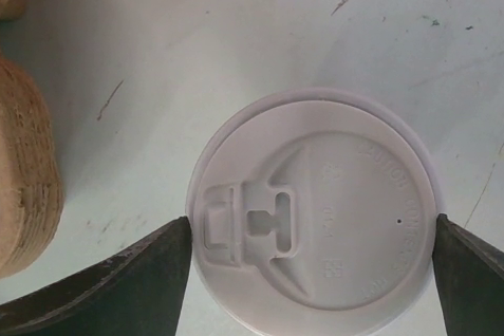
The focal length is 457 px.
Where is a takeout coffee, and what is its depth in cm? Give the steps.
Pixel: (316, 201)
Endpoints: (187, 195), (434, 239)
Size in pixels = sqrt((434 - 187)^2 + (239 - 195)^2) = 251 px
Real size ≈ 7.8 cm
Distance from the camera = focal length * real size / size in pixels = 457 * 7.8 / 251 = 14.2 cm
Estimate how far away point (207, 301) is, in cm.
25.2
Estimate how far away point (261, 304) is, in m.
0.140
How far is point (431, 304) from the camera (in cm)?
25.0
